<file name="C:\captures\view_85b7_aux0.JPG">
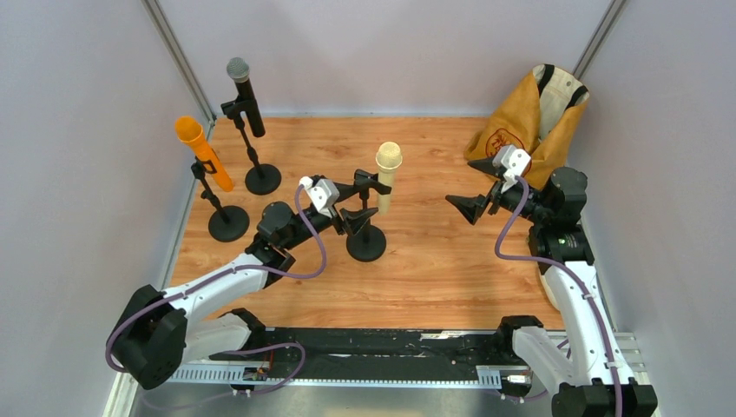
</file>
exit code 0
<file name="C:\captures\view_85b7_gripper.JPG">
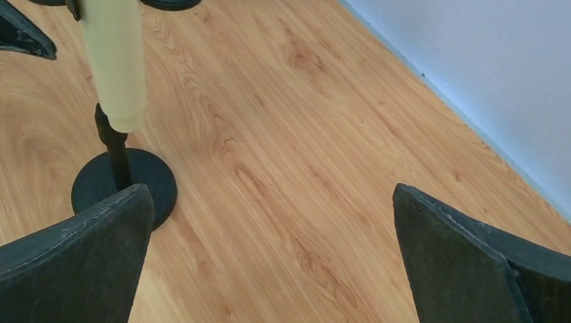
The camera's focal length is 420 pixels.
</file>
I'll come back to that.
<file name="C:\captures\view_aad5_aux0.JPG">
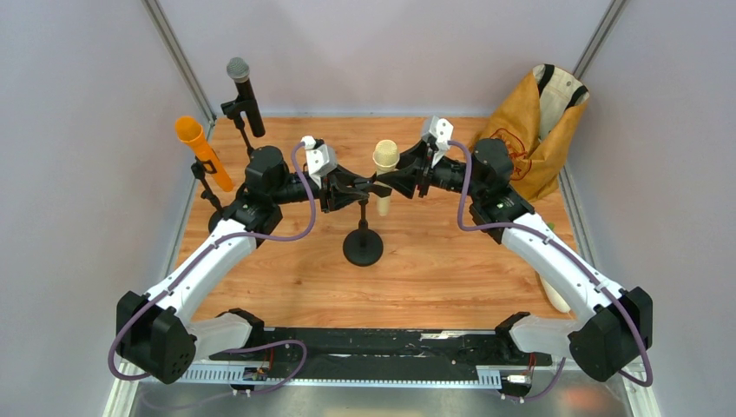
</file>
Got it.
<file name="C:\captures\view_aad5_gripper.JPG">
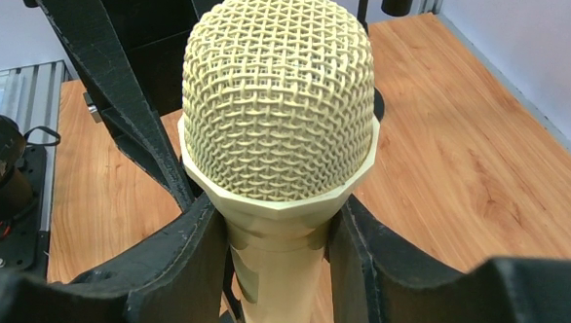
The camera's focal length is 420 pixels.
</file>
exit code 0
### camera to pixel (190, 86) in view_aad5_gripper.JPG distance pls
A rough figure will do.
Roughly 9 centimeters

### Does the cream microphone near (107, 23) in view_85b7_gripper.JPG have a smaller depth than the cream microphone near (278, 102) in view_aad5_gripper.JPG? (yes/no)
No

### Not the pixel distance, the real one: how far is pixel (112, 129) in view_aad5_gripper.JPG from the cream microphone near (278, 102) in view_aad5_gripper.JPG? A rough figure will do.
Roughly 16 centimeters

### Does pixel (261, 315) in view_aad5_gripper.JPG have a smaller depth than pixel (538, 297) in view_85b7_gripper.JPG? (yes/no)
No

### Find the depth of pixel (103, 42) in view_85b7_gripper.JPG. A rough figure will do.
Roughly 24 centimeters

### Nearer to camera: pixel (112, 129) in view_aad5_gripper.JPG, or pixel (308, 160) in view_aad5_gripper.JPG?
Pixel (308, 160) in view_aad5_gripper.JPG

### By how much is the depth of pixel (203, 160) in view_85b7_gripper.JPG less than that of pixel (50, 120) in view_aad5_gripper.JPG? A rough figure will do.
14 centimeters

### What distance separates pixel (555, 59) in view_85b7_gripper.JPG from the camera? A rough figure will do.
Roughly 52 centimeters

